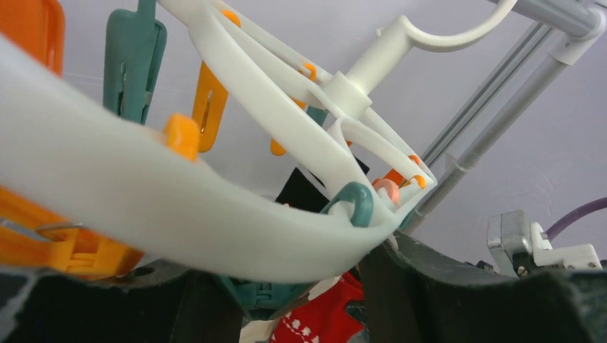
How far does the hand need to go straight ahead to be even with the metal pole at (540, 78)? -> Estimated 18.3 cm.
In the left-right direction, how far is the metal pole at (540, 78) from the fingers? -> About 23.4 cm to the right, I think.
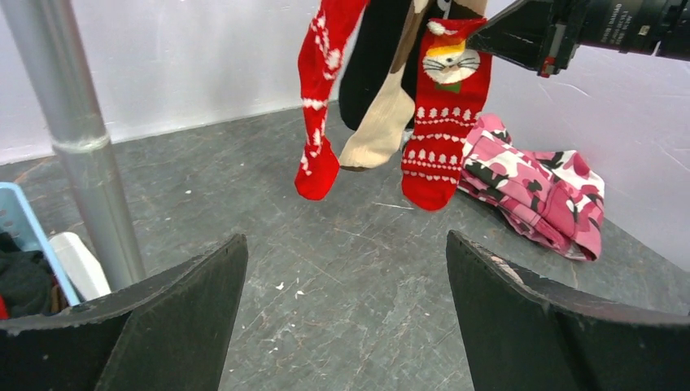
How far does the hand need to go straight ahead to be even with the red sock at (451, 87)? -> Estimated 26.6 cm.
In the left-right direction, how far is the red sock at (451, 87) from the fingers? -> About 11.8 cm to the right, I think.
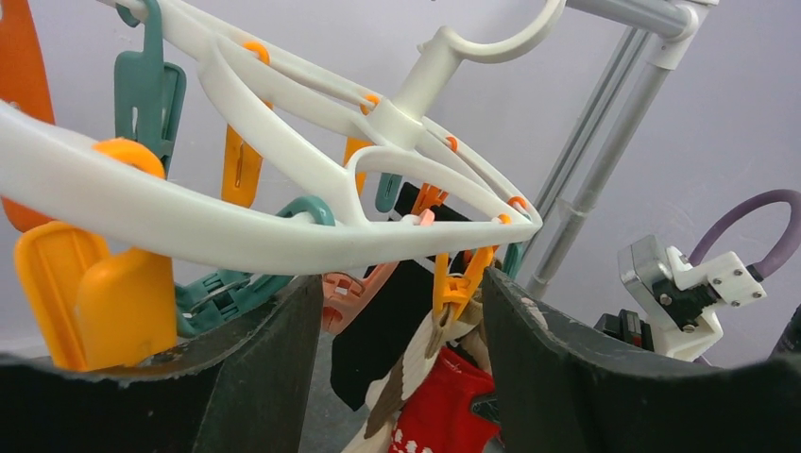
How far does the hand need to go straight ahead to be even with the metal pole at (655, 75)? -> Estimated 23.2 cm.
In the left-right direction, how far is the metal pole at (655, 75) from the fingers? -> About 21.1 cm to the right, I think.
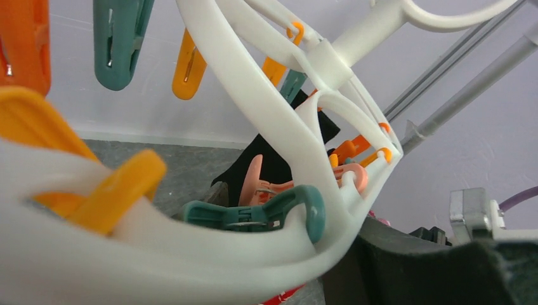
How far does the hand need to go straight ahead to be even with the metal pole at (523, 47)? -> Estimated 17.2 cm.
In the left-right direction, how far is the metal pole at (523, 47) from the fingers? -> About 25.3 cm to the right, I think.
